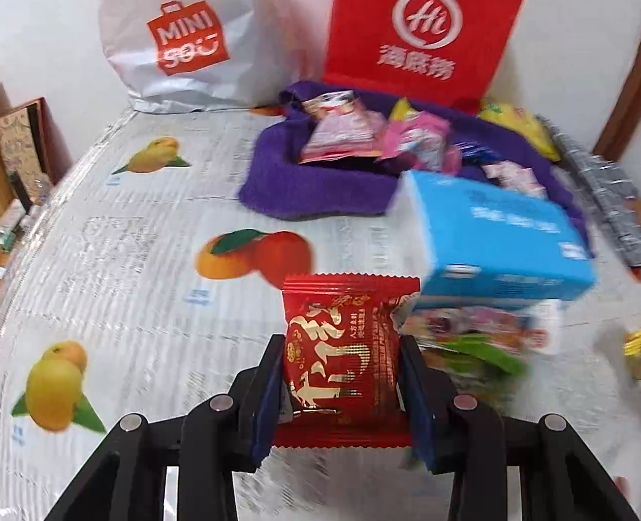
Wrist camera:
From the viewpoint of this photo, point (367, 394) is 0.090 meters away.
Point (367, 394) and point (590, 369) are 0.232 meters apart.
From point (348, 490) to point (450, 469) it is 0.090 meters.
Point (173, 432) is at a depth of 0.069 meters.
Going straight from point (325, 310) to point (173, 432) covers 0.064 meters.
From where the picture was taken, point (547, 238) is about 0.178 meters away.
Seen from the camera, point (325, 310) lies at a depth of 0.107 meters.
